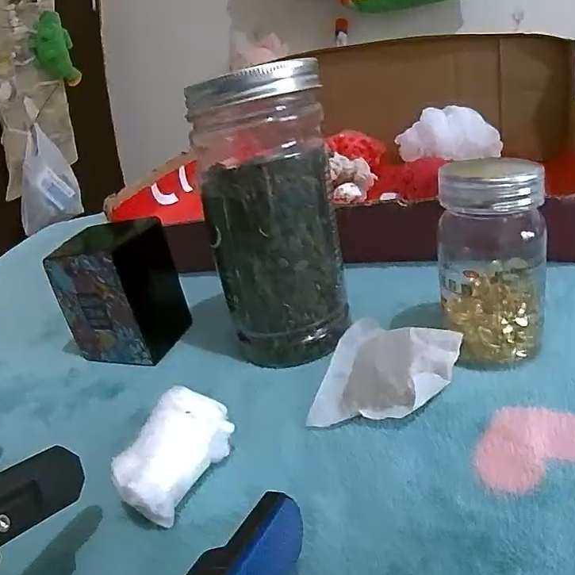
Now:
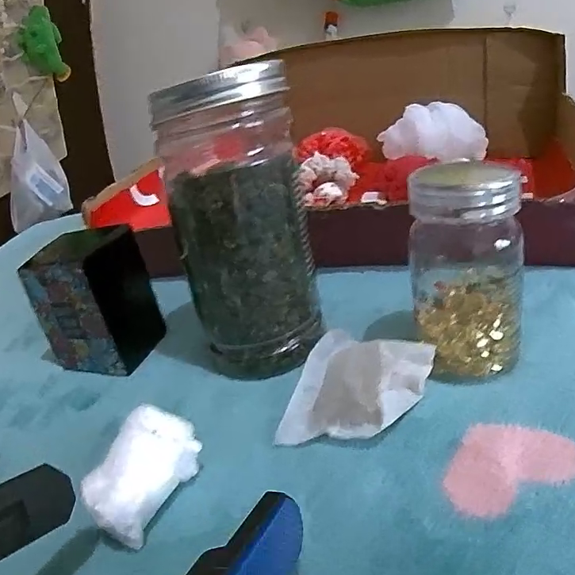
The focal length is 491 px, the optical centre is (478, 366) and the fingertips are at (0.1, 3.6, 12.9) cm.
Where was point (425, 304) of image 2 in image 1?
[453, 292]
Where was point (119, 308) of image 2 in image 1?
[145, 299]
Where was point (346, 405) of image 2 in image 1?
[377, 389]
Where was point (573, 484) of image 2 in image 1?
out of view
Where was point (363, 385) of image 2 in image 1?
[394, 370]
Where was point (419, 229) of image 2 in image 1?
[447, 221]
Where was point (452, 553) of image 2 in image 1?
[485, 527]
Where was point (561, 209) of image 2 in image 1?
out of view
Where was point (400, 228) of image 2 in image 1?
[428, 221]
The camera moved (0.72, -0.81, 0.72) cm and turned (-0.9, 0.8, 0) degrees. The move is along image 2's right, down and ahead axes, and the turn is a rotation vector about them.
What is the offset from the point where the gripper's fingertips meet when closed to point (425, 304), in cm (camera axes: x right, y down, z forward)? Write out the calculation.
Same point in image 1: (453, 292)
Lens distortion: small
With the camera's turn undone = (453, 292) rotated by (0.9, -0.8, 0) degrees = (446, 284)
Disparity in x = 446 - 425 = 21 px
Pixels from centre = 446 - 478 = -32 px
Depth = (focal length * move right - pixels from centre * move ahead) / disparity = (491 * 0.72 - (-32) * 0.72) / 21 = (353.52 - (-23.04)) / 21 = 376.56 / 21 = 17.9 cm
Right of the camera = (x - centre x) * depth / focal length = (425 - 478) * 17.9 / 491 = -1.9 cm
Down from the camera = (y - centre y) * depth / focal length = (304 - 366) * 17.9 / 491 = -2.3 cm
From the fingertips = (right, down, depth) - fingertips = (-1.9, -2.3, 17.9) - (0.1, 3.6, 12.9) = (-2.0, -5.9, 5.0) cm
Would closing now pinch that exact spot? no
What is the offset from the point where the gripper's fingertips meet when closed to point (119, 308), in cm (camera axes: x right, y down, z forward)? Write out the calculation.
Same point in image 1: (145, 299)
Lens distortion: significant, but it mostly cancels in the depth
With the camera's turn undone = (145, 299) rotated by (0.9, -0.8, 0) degrees = (134, 290)
Disparity in y = 290 - 308 = -18 px
Pixels from centre = 290 - 366 = -76 px
Depth = (focal length * move down - pixels from centre * move ahead) / disparity = (491 * (-0.81) - (-76) * 0.72) / (-18) = (-397.71 - (-54.72)) / (-18) = -342.99 / (-18) = 19.1 cm
Right of the camera: about -17.5 cm
Down from the camera: about -2.8 cm
From the fingertips = (right, down, depth) - fingertips = (-17.5, -2.8, 19.1) - (0.1, 3.6, 12.9) = (-17.6, -6.4, 6.2) cm
Would closing now pinch that exact spot? no
